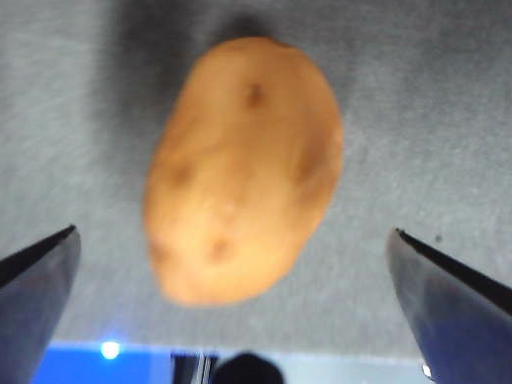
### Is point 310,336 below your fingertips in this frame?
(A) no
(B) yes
(B) yes

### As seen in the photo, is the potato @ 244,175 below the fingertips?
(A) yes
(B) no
(B) no

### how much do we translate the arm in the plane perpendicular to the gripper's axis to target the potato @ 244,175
Right 1 mm and up 18 mm.

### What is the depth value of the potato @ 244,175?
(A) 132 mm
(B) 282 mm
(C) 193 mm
(A) 132 mm

